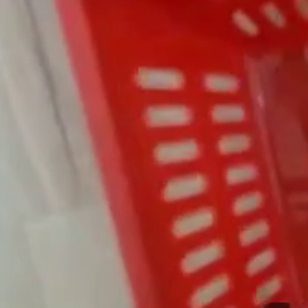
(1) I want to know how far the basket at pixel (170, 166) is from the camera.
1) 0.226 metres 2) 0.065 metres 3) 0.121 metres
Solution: 3) 0.121 metres
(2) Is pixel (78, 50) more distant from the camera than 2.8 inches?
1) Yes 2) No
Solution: 1) Yes
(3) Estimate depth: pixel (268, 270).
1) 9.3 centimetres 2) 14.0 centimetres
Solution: 2) 14.0 centimetres
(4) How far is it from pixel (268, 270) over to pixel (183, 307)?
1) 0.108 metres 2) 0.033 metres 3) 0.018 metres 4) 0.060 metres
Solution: 2) 0.033 metres
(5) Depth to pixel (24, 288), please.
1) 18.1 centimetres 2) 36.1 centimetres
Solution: 1) 18.1 centimetres
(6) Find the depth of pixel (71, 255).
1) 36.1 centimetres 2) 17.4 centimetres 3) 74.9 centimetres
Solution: 2) 17.4 centimetres
